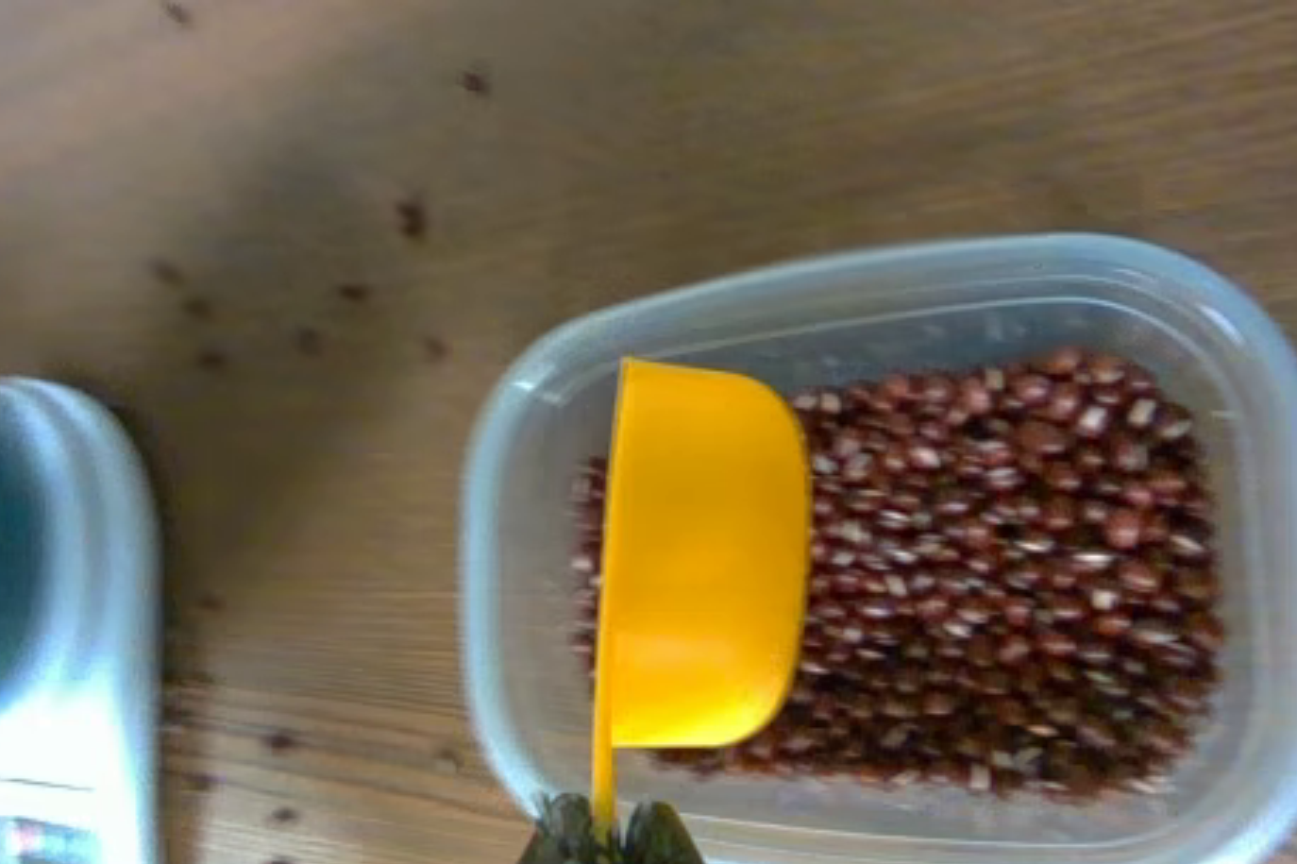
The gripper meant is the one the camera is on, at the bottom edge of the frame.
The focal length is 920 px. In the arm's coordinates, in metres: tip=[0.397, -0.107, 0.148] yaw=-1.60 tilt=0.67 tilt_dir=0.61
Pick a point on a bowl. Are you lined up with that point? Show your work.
Bowl: pixel (952, 307)
Where the gripper would land if lowered straight down: (855, 715)
Error right in the image: about 0.025 m
Error up in the image: about 0.081 m
Image right, in the arm's axes = (cos(yaw), sin(yaw)) = (cos(-1.60), sin(-1.60)) = (-0.029, -1.000)
Image up, in the arm's axes = (-sin(yaw), cos(yaw)) = (1.000, -0.029)
Move = error right * image right + error up * image up = 0.025 * (-0.029, -1.000) + 0.081 * (1.000, -0.029) = (0.080, -0.027) m
New position = tip + move = (0.397, -0.107) + (0.080, -0.027) = (0.477, -0.134) m
Distance to move = sqrt(0.080^2 + (-0.027)^2) = 0.084 m
Lined up (within 0.02 m)? 0.084 >= 0.02, so no
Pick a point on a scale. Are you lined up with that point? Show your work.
Scale: pixel (26, 837)
Where the gripper would land if lowered straight down: (855, 715)
Error right in the image: about -0.334 m
Error up in the image: about -0.074 m
Image right, in the arm's axes = (cos(yaw), sin(yaw)) = (cos(-1.60), sin(-1.60)) = (-0.029, -1.000)
Image up, in the arm's axes = (-sin(yaw), cos(yaw)) = (1.000, -0.029)
Move = error right * image right + error up * image up = -0.334 * (-0.029, -1.000) + (-0.074) * (1.000, -0.029) = (-0.064, 0.336) m
New position = tip + move = (0.397, -0.107) + (-0.064, 0.336) = (0.333, 0.229) m
Distance to move = sqrt((-0.064)^2 + 0.336^2) = 0.342 m
Lined up (within 0.02 m)? 0.342 >= 0.02, so no
